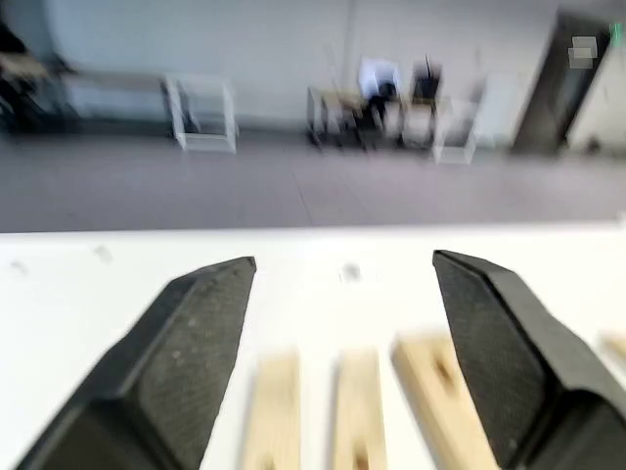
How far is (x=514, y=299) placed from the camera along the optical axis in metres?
0.063

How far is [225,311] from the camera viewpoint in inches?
3.10

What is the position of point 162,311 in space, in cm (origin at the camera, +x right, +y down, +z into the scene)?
(-3.3, 1.3, 6.1)

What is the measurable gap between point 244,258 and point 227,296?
1.8cm

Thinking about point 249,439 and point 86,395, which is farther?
point 249,439

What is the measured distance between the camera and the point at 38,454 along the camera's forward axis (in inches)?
1.59

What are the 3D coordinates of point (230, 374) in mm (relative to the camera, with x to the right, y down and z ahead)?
(-25, 34, 81)

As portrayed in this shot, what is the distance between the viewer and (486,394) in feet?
0.224

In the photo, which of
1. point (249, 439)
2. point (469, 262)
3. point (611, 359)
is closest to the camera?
point (469, 262)

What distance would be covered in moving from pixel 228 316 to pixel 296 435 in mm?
190

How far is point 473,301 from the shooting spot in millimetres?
73

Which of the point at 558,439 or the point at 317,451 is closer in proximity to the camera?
the point at 558,439

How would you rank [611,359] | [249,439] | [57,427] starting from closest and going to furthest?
[57,427]
[249,439]
[611,359]

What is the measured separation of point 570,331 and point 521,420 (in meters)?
0.019

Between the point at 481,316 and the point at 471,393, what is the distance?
2.2 centimetres

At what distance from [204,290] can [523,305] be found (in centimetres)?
7.0

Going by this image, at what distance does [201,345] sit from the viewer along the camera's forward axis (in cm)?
6.7

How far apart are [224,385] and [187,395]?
16mm

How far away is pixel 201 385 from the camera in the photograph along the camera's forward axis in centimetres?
6.7

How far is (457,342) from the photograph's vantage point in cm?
8.3

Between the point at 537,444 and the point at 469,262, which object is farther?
the point at 469,262

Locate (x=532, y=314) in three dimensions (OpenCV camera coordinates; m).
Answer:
(0.042, 0.013, 0.059)

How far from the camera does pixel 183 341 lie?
6.1 cm
